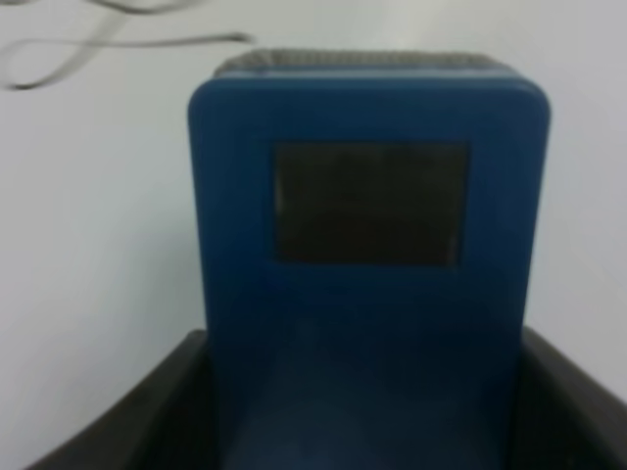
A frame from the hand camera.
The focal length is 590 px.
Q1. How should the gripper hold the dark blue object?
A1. It should grasp the object evenly by its two opposite sides with gentle, steady pressure.

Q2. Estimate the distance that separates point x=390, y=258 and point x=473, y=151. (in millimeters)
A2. 21 mm

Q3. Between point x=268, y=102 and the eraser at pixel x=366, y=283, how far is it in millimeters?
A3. 33 mm

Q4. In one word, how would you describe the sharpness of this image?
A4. Blurry

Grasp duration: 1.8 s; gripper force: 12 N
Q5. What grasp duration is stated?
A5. The stated grasp duration is 1.8 s.

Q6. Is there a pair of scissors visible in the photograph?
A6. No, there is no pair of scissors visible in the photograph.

